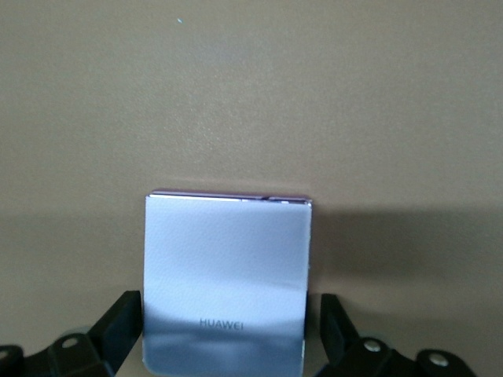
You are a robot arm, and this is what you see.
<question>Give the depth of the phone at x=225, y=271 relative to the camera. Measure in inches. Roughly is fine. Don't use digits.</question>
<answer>five inches</answer>
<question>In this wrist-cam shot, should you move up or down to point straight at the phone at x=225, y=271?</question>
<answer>up</answer>
